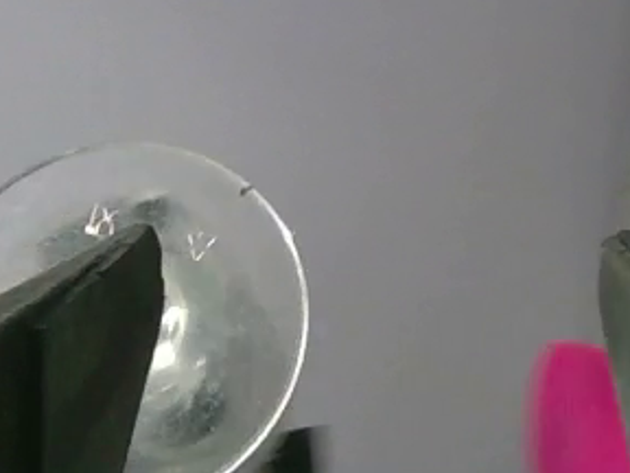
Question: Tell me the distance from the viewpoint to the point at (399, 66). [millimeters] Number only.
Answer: 849

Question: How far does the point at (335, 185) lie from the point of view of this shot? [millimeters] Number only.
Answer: 849

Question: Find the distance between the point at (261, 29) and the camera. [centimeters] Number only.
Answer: 84.3

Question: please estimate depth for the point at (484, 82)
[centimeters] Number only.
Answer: 85.2

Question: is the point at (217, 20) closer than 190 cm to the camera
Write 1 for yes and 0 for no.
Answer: 1

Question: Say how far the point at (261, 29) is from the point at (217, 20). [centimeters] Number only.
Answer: 4.3

